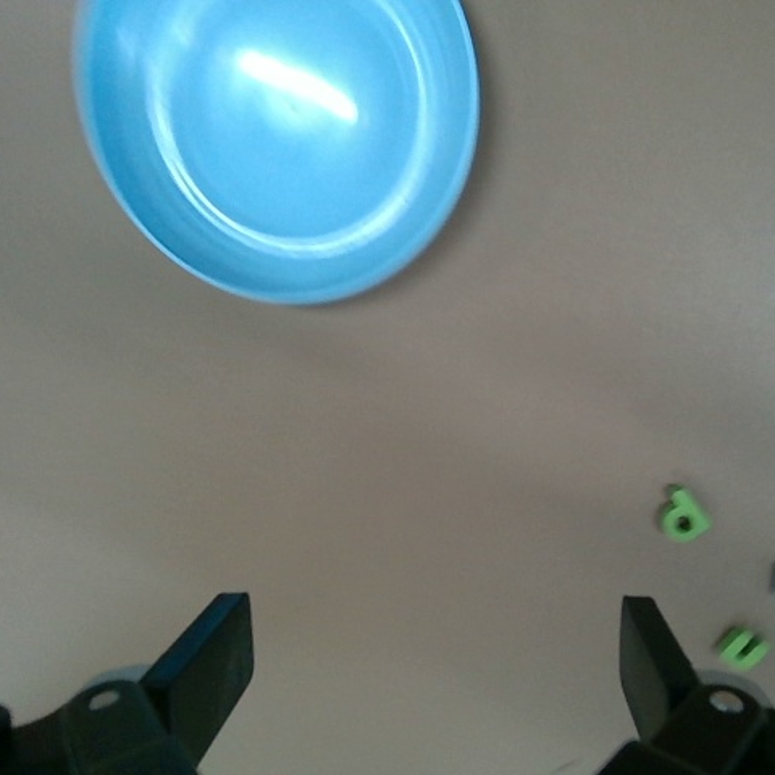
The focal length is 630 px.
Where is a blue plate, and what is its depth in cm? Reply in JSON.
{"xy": [284, 141], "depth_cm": 32.9}
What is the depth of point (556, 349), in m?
0.36
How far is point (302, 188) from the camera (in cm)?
33.5
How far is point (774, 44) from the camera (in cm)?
31.1
